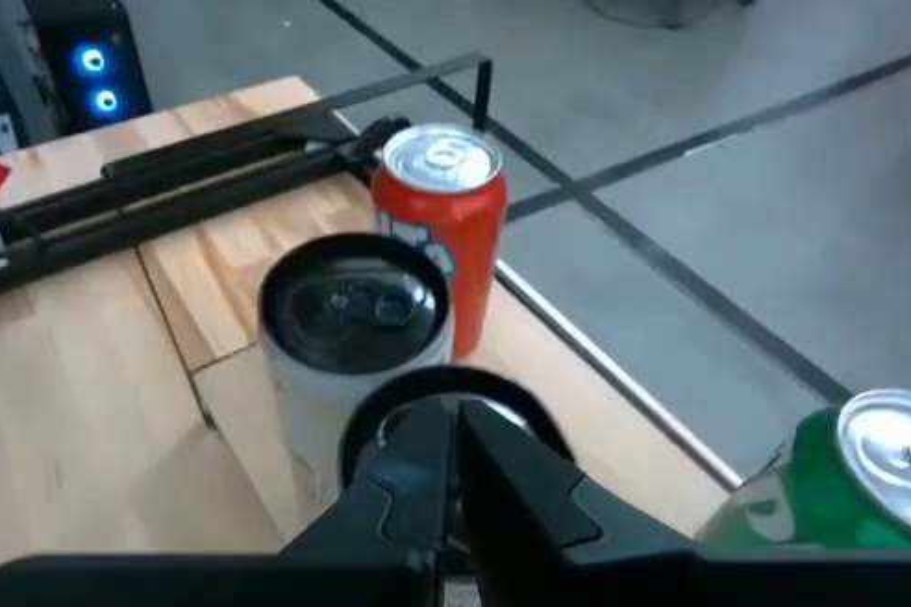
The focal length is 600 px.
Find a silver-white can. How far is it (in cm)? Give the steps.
Pixel: (356, 304)
Edge pixels: (277, 388), (450, 346)
Span in the image = sqrt((450 - 277)**2 + (388 - 346)**2) = 178 px
True span ~ 5.0 cm
Distance from the camera = focal length * true span / span in the image = 600 * 5.0 / 178 = 16.9 cm
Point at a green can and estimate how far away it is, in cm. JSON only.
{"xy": [882, 480], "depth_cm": 17.2}
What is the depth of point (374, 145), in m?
0.532
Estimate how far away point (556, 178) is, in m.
1.978
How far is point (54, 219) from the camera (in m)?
0.476
